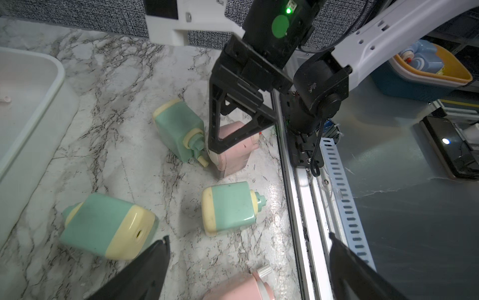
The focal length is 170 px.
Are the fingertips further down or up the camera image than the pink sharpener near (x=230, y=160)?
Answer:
Down
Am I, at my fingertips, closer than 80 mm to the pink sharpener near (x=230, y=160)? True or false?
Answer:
False
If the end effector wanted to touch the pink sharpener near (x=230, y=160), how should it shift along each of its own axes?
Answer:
21 mm left; 34 mm down; 155 mm forward
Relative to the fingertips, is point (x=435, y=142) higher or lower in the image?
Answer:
Higher
